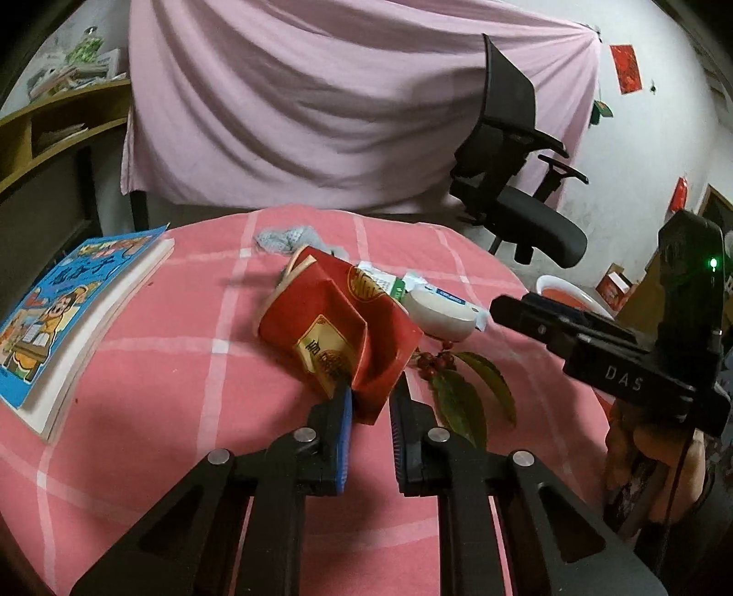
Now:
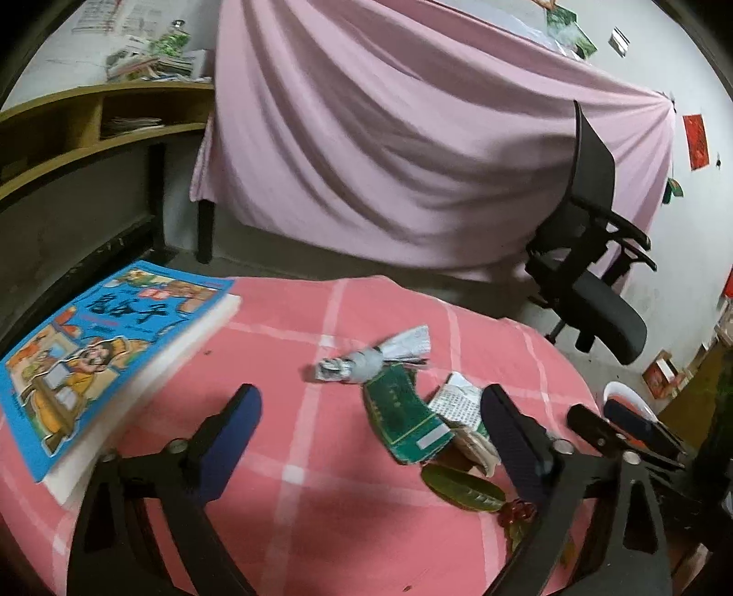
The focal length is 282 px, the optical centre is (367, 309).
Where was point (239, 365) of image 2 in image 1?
[175, 284]
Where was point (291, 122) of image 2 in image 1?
[205, 97]
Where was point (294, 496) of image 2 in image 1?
[223, 364]
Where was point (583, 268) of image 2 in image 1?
[505, 182]
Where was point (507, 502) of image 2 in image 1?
[422, 354]
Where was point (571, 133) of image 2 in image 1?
[483, 64]
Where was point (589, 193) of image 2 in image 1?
[507, 116]
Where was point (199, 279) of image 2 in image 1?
[138, 234]
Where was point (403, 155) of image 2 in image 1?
[316, 107]
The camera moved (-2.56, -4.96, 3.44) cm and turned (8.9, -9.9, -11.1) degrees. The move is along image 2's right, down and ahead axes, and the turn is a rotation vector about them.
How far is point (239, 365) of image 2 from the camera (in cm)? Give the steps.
In image 1: (175, 284)
Lens distortion: too large to triangulate
Depth ≈ 16.4 cm
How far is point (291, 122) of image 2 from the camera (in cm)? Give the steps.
In image 1: (205, 97)
Lens distortion: too large to triangulate
Depth ≈ 69.1 cm
